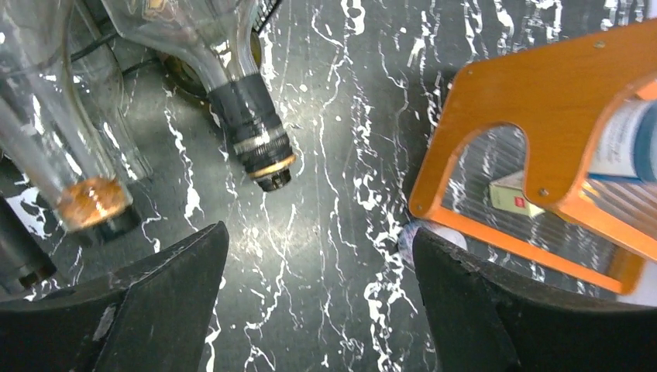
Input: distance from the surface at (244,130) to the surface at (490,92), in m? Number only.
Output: 0.292
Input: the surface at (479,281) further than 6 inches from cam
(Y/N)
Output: N
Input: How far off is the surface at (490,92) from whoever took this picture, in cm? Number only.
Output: 34.8
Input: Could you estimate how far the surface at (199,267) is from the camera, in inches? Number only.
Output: 4.6
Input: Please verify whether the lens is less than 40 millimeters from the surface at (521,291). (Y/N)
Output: N
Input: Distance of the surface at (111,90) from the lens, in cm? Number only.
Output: 23.5
